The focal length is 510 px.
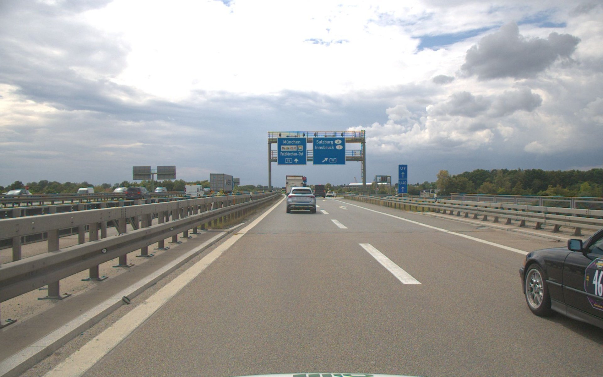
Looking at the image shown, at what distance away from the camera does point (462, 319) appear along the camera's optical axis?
591cm

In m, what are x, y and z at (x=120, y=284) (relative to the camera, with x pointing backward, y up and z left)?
(-7.56, -1.40, 2.78)

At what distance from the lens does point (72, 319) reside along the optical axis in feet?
18.2

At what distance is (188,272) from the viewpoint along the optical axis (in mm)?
9087

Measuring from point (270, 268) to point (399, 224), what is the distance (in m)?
12.8

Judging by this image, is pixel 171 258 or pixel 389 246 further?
pixel 389 246

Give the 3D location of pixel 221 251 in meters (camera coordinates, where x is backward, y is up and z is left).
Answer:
(-12.22, -1.51, 2.04)

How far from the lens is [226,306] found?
6.57 metres

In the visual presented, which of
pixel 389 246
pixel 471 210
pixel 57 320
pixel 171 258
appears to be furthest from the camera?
pixel 471 210

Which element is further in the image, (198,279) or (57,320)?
(198,279)

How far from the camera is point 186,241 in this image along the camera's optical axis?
1362 centimetres

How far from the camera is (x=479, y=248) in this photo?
13.2 m

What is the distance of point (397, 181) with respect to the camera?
46.5m

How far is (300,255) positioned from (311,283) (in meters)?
3.28

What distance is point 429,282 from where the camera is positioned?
27.4 ft

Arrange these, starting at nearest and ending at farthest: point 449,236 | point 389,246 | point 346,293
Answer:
point 346,293 → point 389,246 → point 449,236

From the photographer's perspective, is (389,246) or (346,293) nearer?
(346,293)

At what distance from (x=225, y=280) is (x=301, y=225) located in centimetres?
1274

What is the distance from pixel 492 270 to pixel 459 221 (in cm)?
1524

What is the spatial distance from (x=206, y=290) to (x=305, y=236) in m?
8.39

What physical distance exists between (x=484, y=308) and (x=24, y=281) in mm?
5344

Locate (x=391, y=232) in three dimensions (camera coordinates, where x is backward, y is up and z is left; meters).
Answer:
(-17.86, -1.57, -3.01)

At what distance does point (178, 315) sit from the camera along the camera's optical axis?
241 inches
